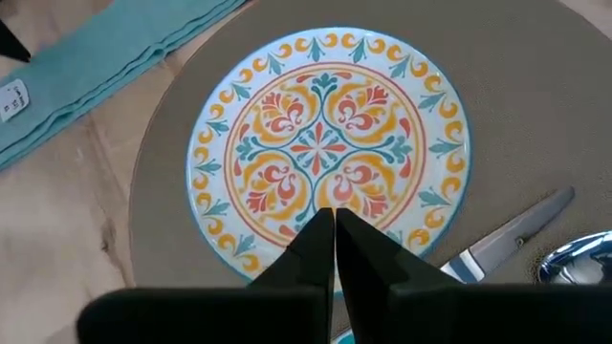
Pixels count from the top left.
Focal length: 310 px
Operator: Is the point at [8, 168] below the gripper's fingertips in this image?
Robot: no
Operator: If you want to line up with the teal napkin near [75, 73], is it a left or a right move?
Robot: left
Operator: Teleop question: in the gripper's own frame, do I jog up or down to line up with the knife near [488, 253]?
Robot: down
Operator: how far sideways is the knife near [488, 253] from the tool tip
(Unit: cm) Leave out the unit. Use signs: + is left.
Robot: -9.8
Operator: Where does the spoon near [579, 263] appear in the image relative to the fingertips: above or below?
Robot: below
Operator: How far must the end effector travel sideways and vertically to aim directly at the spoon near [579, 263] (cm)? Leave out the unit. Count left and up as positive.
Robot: (-12.2, -3.8)
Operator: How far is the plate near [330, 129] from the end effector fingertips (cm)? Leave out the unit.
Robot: 13.1
